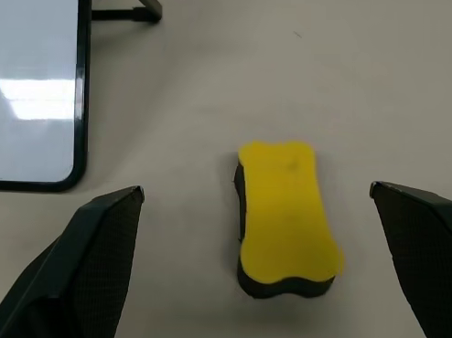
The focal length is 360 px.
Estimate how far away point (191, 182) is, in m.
0.18
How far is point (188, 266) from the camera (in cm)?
16.5
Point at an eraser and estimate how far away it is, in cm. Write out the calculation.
Pixel: (285, 218)
Endpoints: (286, 142), (290, 293)
Size in pixels = sqrt((290 - 286)^2 + (293 - 142)^2) = 151 px
True size: about 6.7 cm
Distance from the camera = focal length * true size / size in pixels = 360 * 6.7 / 151 = 16.0 cm
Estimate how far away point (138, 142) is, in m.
0.19
